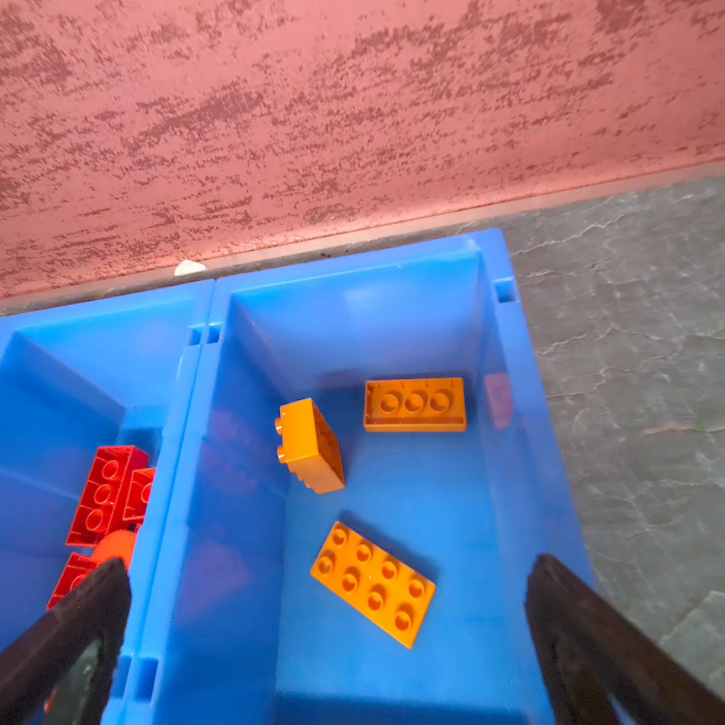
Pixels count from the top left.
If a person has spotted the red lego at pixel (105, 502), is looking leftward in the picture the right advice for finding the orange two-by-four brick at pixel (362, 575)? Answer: no
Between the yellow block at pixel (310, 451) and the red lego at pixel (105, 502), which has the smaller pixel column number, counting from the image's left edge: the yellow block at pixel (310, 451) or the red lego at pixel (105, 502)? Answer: the red lego
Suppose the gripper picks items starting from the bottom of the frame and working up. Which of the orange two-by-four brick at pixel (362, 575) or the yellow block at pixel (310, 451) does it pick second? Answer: the yellow block
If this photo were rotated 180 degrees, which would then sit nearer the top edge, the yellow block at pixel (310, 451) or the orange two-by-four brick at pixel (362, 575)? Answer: the orange two-by-four brick
